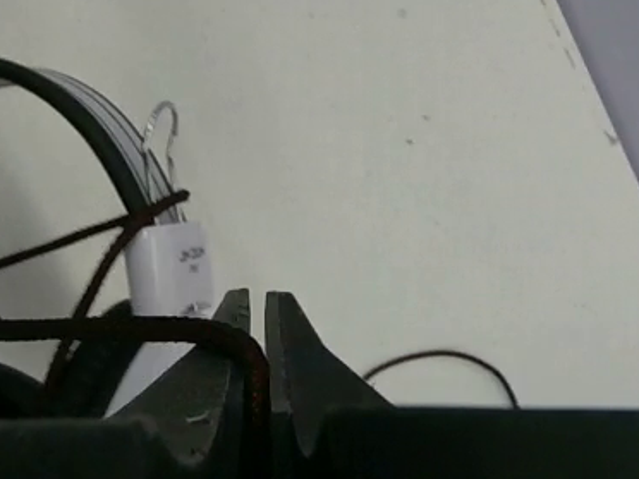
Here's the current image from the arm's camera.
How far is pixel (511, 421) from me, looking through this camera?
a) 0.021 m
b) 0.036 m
b) 0.036 m

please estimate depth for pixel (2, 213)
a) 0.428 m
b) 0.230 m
a) 0.428 m

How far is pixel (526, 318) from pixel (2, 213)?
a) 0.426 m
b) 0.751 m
a) 0.426 m

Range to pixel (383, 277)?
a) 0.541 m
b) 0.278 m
a) 0.541 m

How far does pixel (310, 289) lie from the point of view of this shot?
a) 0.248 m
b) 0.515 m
b) 0.515 m

